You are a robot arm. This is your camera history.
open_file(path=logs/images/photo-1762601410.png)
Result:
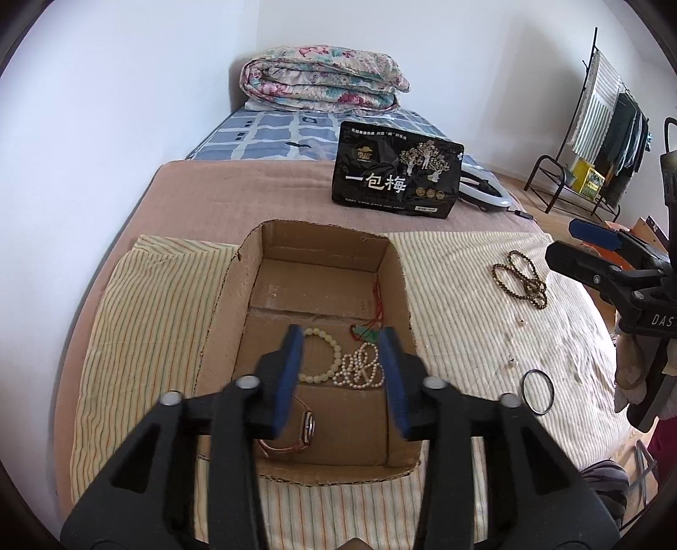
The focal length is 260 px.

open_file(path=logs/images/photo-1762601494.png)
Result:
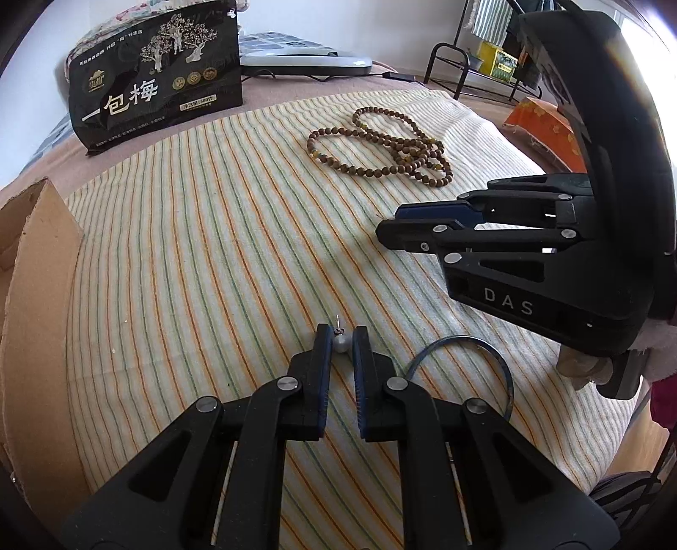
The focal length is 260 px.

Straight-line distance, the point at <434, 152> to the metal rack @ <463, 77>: 1.680 m.
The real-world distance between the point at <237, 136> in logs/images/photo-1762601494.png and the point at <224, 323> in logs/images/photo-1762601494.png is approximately 0.178 m.
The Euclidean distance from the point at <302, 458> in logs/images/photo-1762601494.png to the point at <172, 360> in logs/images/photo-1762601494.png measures 0.076 m.
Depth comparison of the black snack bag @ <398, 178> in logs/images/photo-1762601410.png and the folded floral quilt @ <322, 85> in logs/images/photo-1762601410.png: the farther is the folded floral quilt.
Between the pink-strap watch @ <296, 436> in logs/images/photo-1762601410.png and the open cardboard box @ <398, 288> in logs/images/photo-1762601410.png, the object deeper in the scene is the open cardboard box.
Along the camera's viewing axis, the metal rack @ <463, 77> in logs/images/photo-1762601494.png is 1.220 m out.
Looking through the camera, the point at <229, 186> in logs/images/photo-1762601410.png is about 0.458 m away.
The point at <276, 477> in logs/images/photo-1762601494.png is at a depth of 0.045 m.
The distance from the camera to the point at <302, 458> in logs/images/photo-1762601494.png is 0.090 m.
